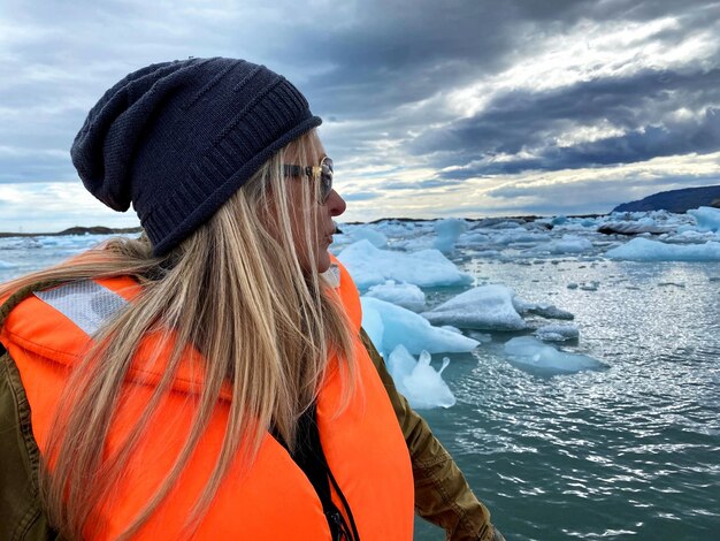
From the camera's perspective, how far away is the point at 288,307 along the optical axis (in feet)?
3.30

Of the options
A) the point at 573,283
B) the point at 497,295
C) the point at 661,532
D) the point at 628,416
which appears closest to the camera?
the point at 661,532

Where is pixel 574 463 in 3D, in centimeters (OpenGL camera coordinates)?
(101, -90, -256)

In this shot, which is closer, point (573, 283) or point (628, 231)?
point (573, 283)

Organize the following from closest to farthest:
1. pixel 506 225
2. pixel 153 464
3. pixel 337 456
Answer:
pixel 153 464 < pixel 337 456 < pixel 506 225

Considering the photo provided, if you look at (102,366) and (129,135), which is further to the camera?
(129,135)

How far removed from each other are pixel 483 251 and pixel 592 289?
31.2ft

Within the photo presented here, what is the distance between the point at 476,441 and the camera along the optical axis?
2854 millimetres

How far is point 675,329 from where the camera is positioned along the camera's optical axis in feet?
16.0

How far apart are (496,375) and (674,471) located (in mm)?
1544

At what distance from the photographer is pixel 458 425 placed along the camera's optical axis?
3.07 metres

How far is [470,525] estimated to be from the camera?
1.28m

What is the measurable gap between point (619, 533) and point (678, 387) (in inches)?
66.7

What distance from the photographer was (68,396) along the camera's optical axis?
76cm

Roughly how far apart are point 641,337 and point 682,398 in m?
1.51

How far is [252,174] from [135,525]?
1.94 feet

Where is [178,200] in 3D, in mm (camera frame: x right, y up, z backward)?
(-325, 125, -979)

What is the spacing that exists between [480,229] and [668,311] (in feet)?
77.7

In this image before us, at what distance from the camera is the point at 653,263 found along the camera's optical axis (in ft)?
37.0

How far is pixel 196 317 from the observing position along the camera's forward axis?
90 centimetres

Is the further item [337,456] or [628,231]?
[628,231]

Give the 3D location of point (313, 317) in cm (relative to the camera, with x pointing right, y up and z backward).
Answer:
(-9, -9, -104)

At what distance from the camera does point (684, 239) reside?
17000 millimetres
